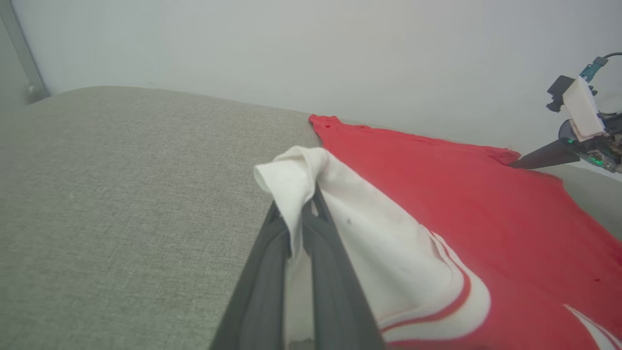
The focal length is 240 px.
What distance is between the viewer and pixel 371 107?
0.578m

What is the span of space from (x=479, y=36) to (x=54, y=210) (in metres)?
0.711

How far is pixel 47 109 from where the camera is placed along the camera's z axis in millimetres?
276

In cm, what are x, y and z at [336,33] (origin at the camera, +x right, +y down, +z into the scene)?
(5.7, -27.7, 48.8)

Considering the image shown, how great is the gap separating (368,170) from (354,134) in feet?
0.268

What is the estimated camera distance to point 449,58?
515 millimetres

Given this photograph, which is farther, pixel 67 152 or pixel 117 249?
pixel 67 152

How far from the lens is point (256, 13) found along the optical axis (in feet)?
1.536

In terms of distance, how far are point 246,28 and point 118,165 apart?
39.5 cm

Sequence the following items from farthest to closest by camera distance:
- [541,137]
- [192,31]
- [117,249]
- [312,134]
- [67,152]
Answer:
[541,137]
[192,31]
[312,134]
[67,152]
[117,249]

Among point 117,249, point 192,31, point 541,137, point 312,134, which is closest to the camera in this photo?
point 117,249

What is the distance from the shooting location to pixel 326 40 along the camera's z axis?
49.5cm

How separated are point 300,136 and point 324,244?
25.0 cm

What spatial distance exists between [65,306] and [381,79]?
0.584 metres

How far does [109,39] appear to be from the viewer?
49.2 centimetres

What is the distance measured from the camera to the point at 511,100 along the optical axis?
0.569 metres

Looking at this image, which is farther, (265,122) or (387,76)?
(387,76)

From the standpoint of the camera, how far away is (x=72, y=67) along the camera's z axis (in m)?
0.526

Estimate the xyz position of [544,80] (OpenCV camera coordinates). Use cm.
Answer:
(56.3, -20.8, 54.1)

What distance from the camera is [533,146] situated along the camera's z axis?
640 millimetres

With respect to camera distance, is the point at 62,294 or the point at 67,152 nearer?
the point at 62,294

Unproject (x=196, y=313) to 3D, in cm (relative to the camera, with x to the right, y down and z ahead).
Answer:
(-6.4, 8.3, 13.2)

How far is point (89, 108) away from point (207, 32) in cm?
29.3
